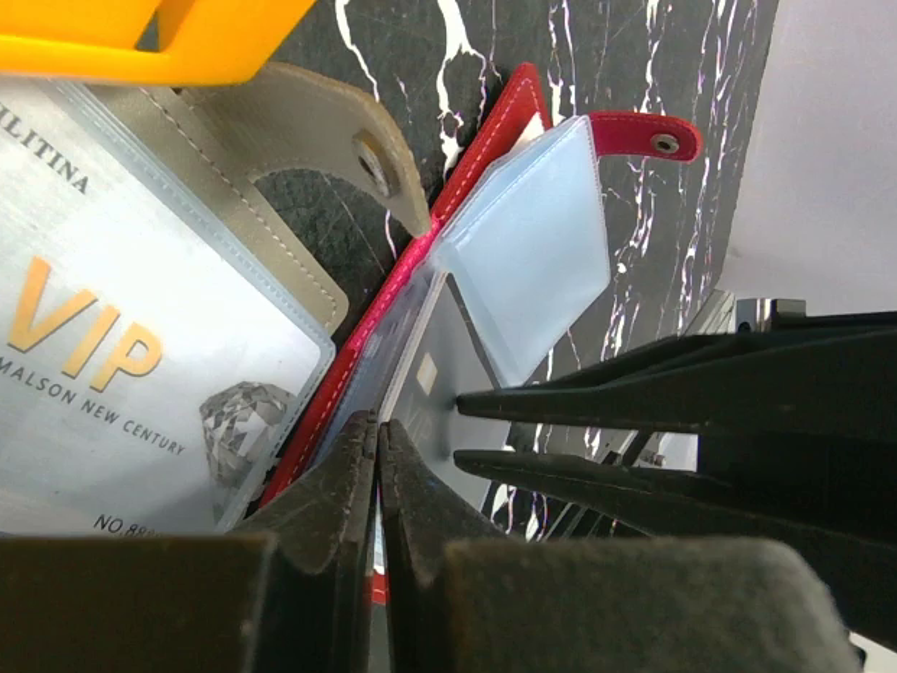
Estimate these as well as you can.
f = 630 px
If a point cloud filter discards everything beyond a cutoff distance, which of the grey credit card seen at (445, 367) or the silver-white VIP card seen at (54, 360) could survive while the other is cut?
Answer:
the silver-white VIP card
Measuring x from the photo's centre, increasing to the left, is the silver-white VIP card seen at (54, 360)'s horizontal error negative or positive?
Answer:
positive
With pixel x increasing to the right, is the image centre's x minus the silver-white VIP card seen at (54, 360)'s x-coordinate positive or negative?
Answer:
positive
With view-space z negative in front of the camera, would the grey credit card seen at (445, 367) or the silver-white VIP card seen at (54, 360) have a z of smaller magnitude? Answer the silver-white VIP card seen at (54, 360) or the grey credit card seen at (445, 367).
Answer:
the silver-white VIP card
